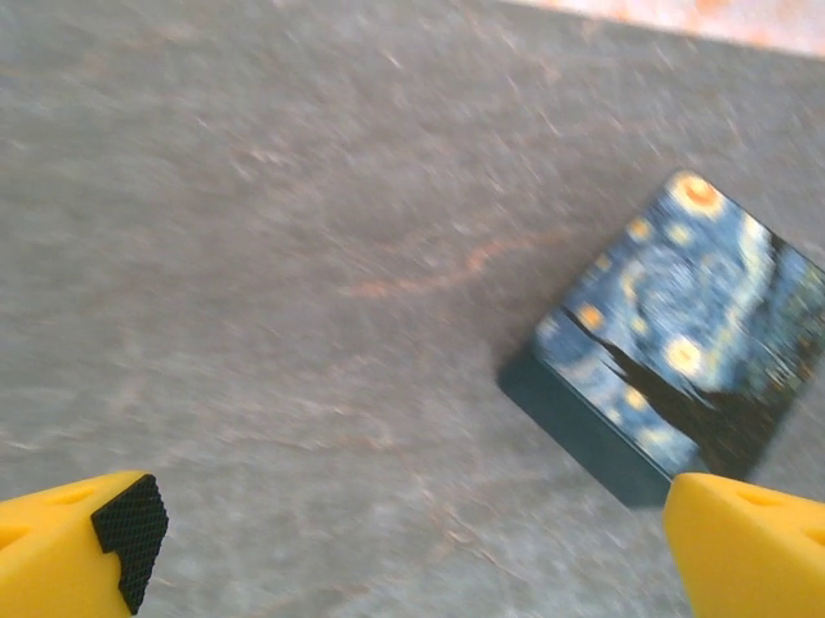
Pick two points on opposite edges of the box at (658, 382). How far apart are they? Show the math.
True size ≈ 18.2 cm
Endpoints: (584, 467), (783, 242)
Size in pixels = √((783 − 584)² + (467 − 242)²) = 300 px
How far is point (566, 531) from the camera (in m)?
0.302
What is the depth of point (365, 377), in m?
0.321
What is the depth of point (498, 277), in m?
0.358
